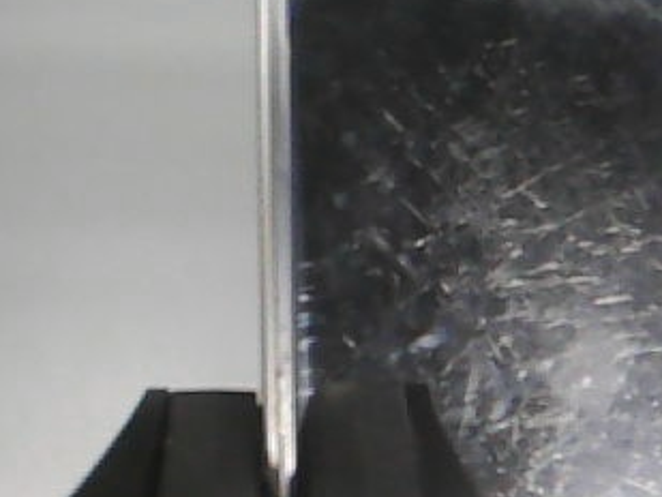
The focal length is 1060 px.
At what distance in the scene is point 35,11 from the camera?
70.34 inches

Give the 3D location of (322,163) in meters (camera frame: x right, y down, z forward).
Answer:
(-0.002, -0.015, 0.187)

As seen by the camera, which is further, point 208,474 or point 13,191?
point 13,191

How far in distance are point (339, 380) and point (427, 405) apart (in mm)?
77

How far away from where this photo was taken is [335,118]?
0.631 feet

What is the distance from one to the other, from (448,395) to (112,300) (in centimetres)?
113.2

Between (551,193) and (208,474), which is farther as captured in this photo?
(551,193)

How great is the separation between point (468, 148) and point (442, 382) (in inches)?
1.68

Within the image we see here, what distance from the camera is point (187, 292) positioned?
1.322 m

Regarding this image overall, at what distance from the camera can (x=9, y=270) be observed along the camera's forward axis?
131.6cm

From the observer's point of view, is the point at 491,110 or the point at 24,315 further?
the point at 24,315

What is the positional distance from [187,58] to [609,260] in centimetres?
161.1

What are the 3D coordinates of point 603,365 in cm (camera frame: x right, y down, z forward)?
(5.0, 2.1, 20.4)

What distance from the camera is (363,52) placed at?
0.198 meters

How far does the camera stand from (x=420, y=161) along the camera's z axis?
0.195m

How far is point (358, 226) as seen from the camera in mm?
183

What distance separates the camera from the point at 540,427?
0.635ft

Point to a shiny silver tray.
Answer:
(613,217)
